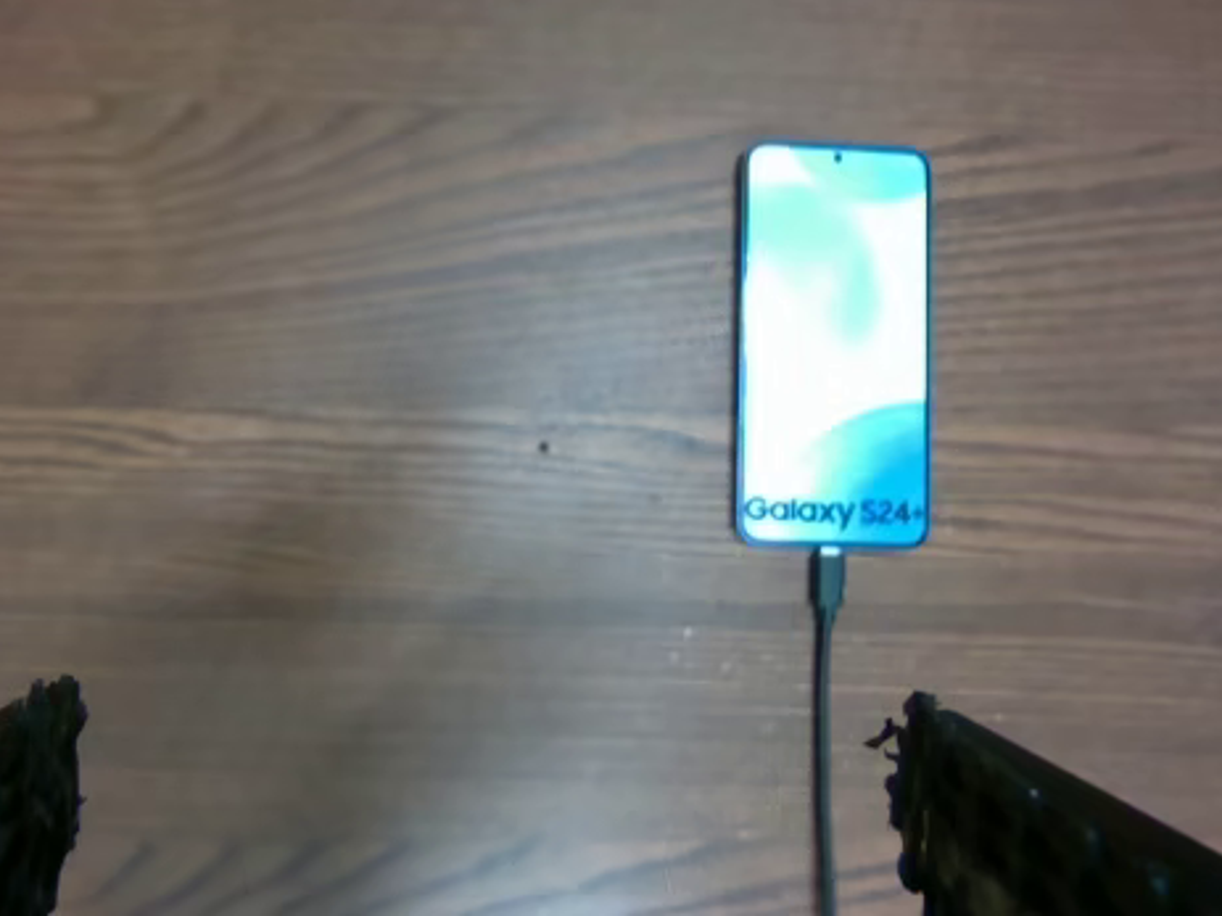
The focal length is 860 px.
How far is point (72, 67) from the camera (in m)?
0.331
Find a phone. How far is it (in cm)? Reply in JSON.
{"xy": [837, 228], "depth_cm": 33.2}
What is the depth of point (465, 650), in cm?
32.7
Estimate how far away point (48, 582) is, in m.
0.321
